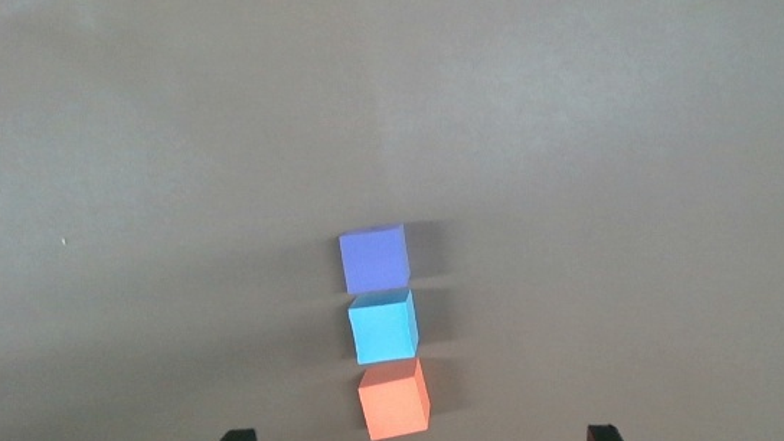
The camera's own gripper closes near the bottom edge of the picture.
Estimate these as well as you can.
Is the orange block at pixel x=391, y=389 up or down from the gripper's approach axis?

Down.

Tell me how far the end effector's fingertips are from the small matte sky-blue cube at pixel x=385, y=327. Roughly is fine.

Roughly 0.42 m.

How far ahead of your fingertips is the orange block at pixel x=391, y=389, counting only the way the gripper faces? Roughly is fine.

Roughly 0.41 m.

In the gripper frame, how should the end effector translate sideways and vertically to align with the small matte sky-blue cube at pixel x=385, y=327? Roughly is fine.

0.06 m left, 0.09 m down.

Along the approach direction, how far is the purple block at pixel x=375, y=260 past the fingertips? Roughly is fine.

Roughly 0.40 m.

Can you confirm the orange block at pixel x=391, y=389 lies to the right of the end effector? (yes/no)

No.

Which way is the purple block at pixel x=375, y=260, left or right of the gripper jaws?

Left.

